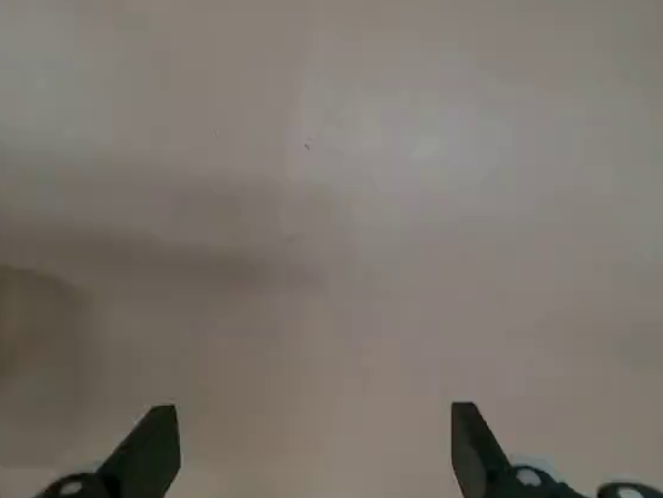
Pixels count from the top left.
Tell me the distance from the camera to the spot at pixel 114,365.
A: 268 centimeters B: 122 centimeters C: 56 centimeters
C
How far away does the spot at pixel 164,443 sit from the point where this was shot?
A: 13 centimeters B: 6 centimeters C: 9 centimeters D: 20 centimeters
A
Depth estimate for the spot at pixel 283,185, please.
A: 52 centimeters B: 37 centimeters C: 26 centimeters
A
